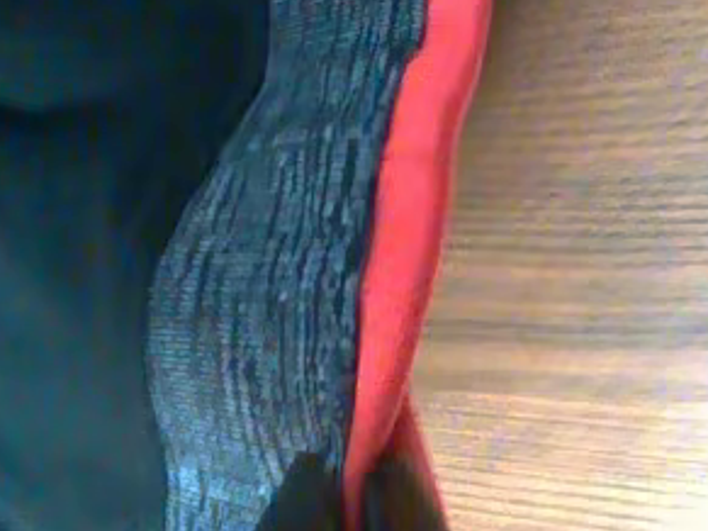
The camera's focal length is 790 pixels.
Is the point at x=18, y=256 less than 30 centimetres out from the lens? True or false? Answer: true
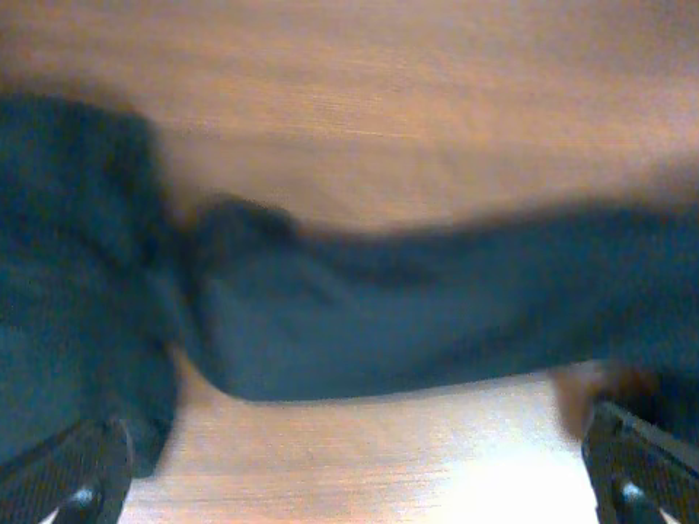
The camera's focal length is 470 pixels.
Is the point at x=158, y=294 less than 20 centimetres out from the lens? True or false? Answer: false
